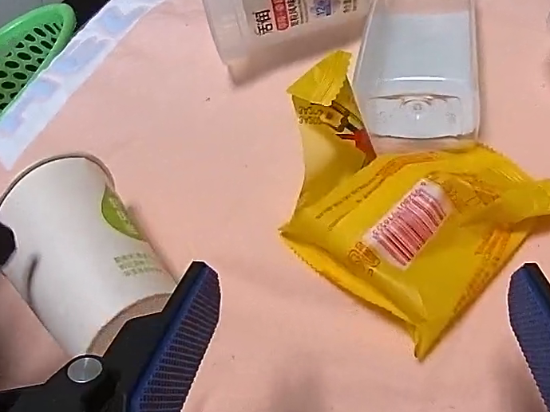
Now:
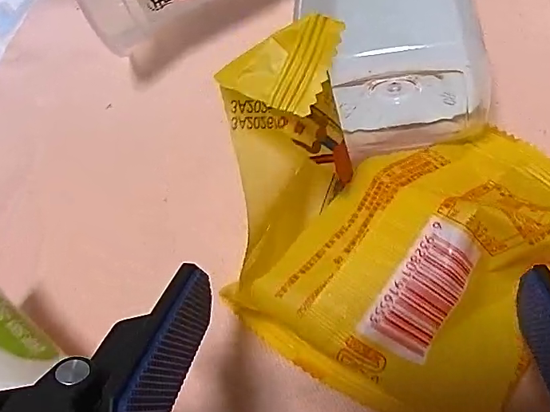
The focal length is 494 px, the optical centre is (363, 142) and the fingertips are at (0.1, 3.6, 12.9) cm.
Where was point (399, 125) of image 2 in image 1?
[417, 137]
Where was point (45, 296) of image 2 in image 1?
[138, 211]
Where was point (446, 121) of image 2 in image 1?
[450, 137]
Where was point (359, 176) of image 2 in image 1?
[380, 158]
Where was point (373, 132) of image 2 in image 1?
[399, 139]
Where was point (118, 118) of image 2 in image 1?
[214, 109]
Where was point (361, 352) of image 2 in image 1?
[363, 252]
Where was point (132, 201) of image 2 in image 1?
[220, 162]
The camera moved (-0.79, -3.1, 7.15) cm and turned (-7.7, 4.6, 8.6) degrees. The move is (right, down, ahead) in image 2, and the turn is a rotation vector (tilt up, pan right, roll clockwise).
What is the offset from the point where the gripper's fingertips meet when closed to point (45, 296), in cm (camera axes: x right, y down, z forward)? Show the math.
Match in image 1: (138, 211)
Lens distortion: too large to triangulate
Depth ≈ 15.3 cm
Right of the camera ≈ -12.2 cm
Down from the camera ≈ 5.9 cm
From the fingertips = (right, down, depth) - fingertips = (-12.2, 5.9, 15.3) - (0.1, 3.6, 12.9) = (-12.3, 2.3, 2.4) cm
Between the fingers? no
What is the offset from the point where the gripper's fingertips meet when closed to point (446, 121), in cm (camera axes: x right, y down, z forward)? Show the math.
Match in image 1: (450, 137)
Lens distortion: small
Corrected for the turn = (450, 137) rotated by (7.7, -4.6, -8.6) degrees = (404, 61)
Disparity in y = 61 - 121 = -60 px
Pixels from centre = 61 - 142 = -81 px
Depth = (focal length * move down - pixels from centre * move ahead) / disparity = (494 * (-3.1) - (-81) * 7.15) / (-60) = (-1531.4 - (-579.15)) / (-60) = -952.25 / (-60) = 15.9 cm
Right of the camera = (x - centre x) * depth / focal length = (446 - 363) * 15.9 / 494 = 2.7 cm
Down from the camera = (y - centre y) * depth / focal length = (121 - 142) * 15.9 / 494 = -0.7 cm
From the fingertips = (right, down, depth) - fingertips = (2.7, -0.7, 15.9) - (0.1, 3.6, 12.9) = (2.6, -4.3, 3.0) cm
Between the fingers? no
